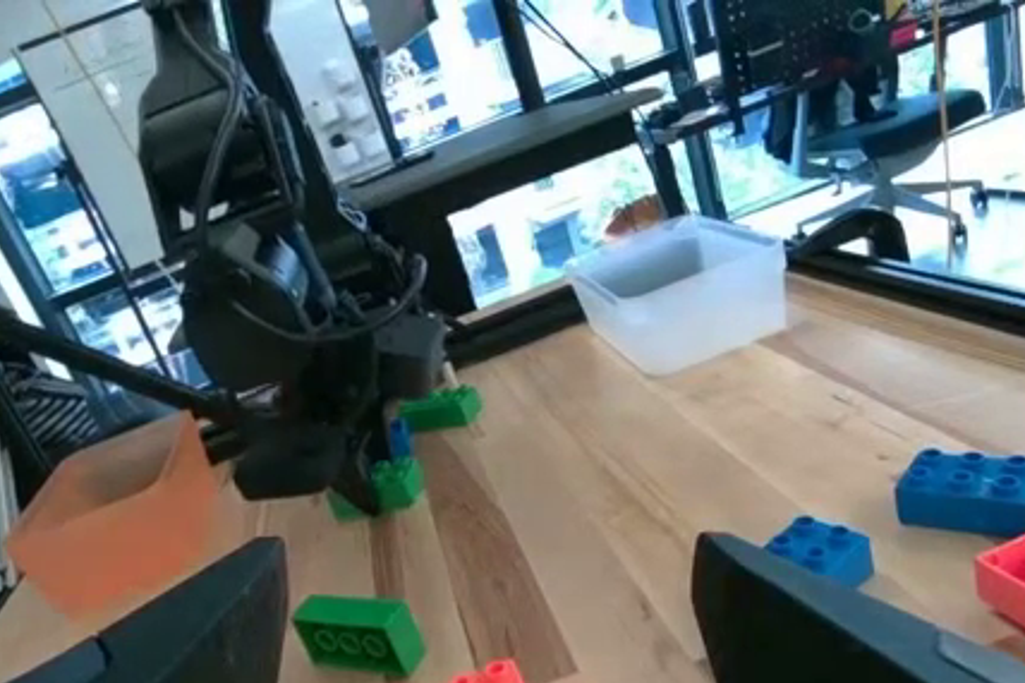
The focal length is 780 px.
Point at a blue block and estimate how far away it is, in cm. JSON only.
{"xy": [971, 492], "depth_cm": 32.6}
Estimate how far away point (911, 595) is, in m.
0.316
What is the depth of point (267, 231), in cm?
41.4
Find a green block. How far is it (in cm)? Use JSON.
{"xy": [358, 633], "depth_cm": 38.5}
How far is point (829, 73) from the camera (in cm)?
224.2
